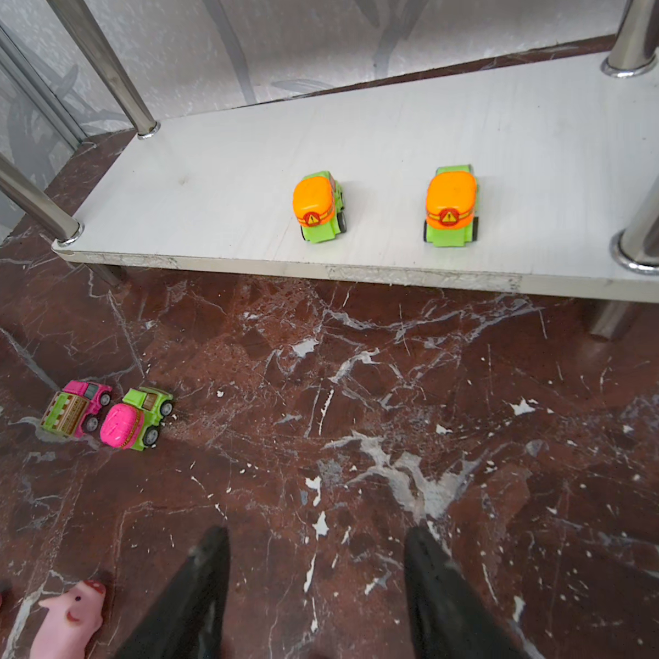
Based on the wrist camera, what up or down move of the end effector aligns it with the orange-and-green toy car at (451, 225)?
4.5 cm up
I need to line up with the orange-and-green toy car at (451, 225). How far sideways?
8.0 cm to the right
Advance the TCP 8 cm along its approach direction: would it remain short of the pink-and-green toy car at (136, 415)?
Yep
Left or right of the claw is the pink-and-green toy car at (136, 415)?
Left
